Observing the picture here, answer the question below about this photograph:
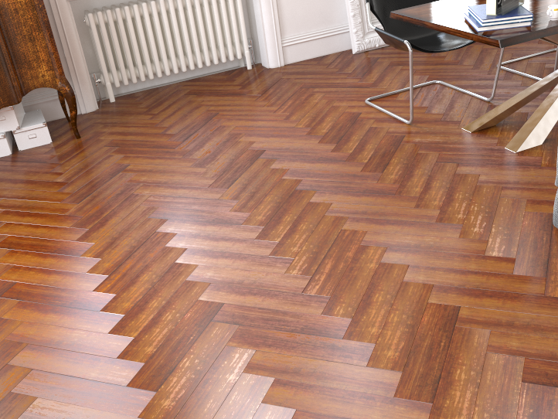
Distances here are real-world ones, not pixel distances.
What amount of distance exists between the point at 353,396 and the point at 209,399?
0.51 m

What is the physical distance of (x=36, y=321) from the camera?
3.02m

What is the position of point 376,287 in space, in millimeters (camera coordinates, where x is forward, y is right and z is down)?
(2904, 418, 335)

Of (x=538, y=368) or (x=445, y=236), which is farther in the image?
(x=445, y=236)

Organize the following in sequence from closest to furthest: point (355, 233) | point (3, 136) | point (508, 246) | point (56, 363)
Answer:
1. point (56, 363)
2. point (508, 246)
3. point (355, 233)
4. point (3, 136)

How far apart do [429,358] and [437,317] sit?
0.25 meters

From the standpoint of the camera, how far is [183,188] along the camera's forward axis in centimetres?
410

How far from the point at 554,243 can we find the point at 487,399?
1075 millimetres

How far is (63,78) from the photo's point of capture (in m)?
4.95

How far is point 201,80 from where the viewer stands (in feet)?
20.1

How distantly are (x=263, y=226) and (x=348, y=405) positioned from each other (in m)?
1.41

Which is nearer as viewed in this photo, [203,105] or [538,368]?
[538,368]

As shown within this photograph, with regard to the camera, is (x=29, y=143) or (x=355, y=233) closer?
(x=355, y=233)

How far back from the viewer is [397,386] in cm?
234

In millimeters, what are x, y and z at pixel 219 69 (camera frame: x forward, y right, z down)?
(6405, -541, -1283)

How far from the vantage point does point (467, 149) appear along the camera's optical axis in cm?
407

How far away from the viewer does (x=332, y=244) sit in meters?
3.28

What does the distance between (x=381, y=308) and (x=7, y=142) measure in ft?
11.0

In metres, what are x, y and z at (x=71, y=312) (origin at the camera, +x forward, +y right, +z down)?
(3.04, -0.92, 0.46)

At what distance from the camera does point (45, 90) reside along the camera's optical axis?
5.54m

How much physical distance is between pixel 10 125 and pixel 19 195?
880mm

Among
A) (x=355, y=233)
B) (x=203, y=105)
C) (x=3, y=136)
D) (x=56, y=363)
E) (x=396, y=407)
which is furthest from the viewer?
(x=203, y=105)

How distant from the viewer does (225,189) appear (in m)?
4.01
